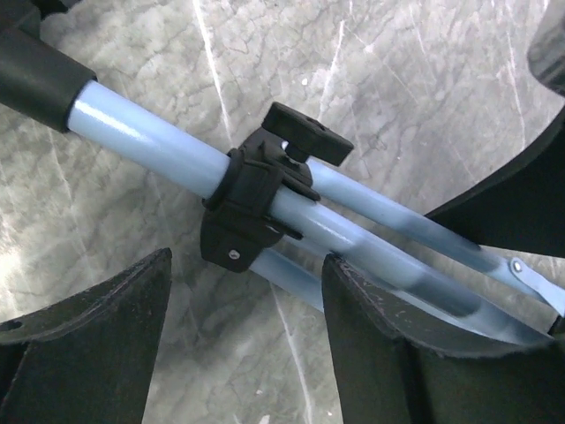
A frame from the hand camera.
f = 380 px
Depth-wise, which is further back, point (46, 200) or point (266, 26)?
=> Point (266, 26)
what is distance between point (414, 161) and point (46, 200)
Use centimeters.
=> Around 19.7 centimetres
How much distance separates the camera from point (378, 391)? Use centimeters.
=> Around 7.8 centimetres
